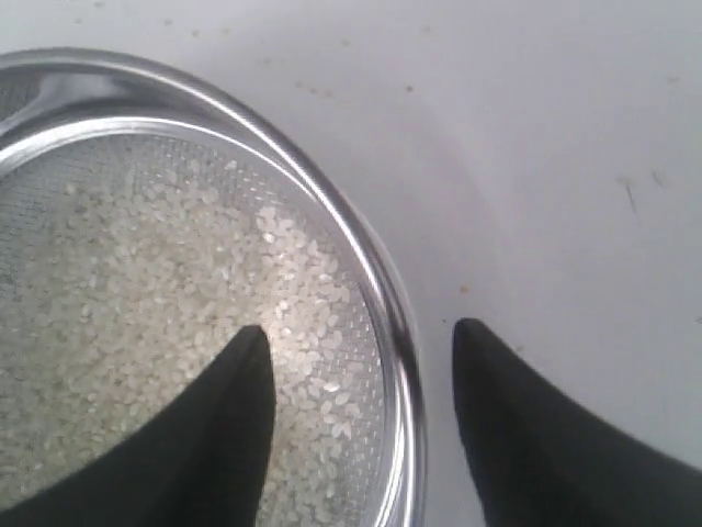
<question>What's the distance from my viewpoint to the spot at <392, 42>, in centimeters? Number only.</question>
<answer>17.9</answer>
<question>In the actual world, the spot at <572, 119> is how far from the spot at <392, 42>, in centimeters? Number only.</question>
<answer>6.3</answer>
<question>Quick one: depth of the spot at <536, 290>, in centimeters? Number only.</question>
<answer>17.1</answer>
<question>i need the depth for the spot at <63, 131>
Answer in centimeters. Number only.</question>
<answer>19.1</answer>
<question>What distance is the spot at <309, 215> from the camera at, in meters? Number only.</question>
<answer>0.175</answer>
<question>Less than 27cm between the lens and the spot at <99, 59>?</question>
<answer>yep</answer>
